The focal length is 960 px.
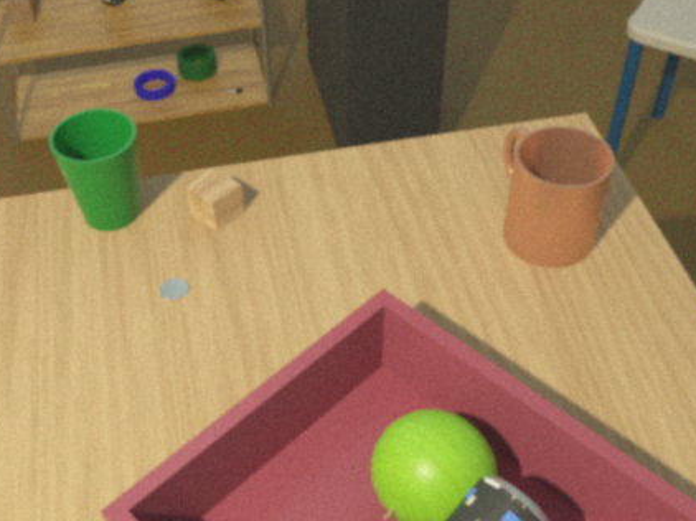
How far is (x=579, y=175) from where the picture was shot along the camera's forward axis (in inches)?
33.31

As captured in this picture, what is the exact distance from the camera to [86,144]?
0.862 meters

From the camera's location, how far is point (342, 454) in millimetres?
699

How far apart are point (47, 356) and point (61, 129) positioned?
205mm

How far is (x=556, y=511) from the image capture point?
2.188 ft

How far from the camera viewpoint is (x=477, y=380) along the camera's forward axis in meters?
0.669

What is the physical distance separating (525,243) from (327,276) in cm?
17.0

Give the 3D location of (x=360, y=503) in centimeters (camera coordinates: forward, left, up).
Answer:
(67.1, -0.9, -17.1)

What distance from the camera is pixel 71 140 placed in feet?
2.786

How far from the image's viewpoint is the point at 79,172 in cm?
80.6

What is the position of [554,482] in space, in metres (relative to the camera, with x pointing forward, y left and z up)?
(0.668, -0.143, -0.153)

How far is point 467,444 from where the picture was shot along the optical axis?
2.012 ft
